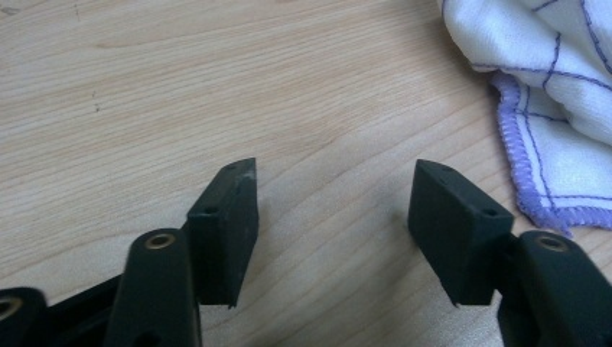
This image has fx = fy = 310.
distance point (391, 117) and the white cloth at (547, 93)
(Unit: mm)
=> 62 millimetres.
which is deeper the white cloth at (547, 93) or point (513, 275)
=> The white cloth at (547, 93).
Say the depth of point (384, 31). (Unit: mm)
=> 155 millimetres.
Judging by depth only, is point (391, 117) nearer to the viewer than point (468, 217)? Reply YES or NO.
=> NO.
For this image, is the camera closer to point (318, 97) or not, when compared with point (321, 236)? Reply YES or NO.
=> NO.
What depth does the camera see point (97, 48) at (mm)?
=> 149 millimetres.
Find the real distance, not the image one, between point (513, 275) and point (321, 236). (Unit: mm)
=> 56 millimetres.
